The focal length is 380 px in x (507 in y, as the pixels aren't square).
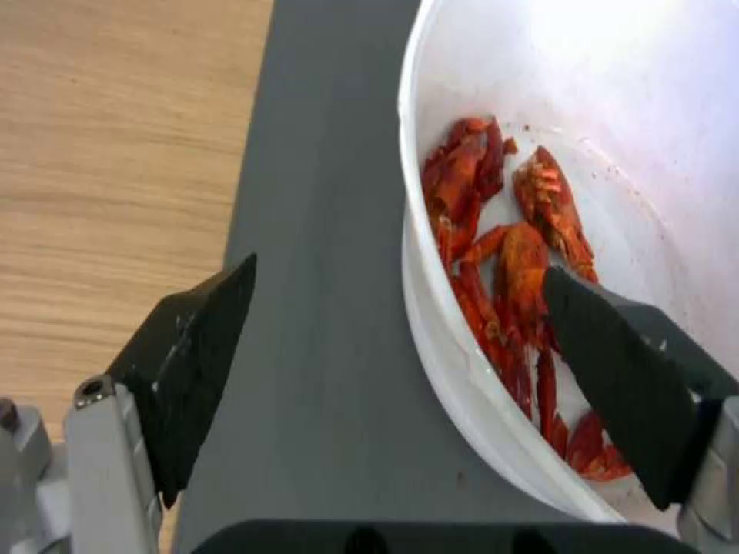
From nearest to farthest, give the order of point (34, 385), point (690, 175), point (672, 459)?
1. point (672, 459)
2. point (34, 385)
3. point (690, 175)

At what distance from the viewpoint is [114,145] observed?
0.228 metres

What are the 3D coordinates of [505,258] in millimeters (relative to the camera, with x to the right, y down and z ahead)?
(74, -9, 203)

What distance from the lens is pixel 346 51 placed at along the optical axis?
0.275m

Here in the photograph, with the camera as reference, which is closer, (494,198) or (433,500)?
(433,500)

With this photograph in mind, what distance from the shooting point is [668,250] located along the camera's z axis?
0.223 meters

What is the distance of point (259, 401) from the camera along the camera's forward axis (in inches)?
7.45

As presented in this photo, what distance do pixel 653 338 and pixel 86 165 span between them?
0.910 ft

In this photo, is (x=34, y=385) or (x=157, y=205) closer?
(x=34, y=385)

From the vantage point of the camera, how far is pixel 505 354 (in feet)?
0.611

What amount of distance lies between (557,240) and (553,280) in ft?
0.333

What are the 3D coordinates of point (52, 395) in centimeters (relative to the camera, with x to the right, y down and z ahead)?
(-15.3, 4.2, 18.0)

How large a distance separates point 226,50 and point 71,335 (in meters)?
0.170

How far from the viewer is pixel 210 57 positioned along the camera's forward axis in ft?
0.853

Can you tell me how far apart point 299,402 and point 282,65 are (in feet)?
0.580

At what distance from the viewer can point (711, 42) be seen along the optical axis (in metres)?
0.191

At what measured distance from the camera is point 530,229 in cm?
20.7

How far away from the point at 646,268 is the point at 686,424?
0.599ft

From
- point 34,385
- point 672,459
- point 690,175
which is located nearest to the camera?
point 672,459

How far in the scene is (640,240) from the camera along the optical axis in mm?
226

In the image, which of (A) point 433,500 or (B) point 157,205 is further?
(B) point 157,205

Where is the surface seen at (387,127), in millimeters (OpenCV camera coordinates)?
(13, -79, 257)

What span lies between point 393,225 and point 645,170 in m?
0.154
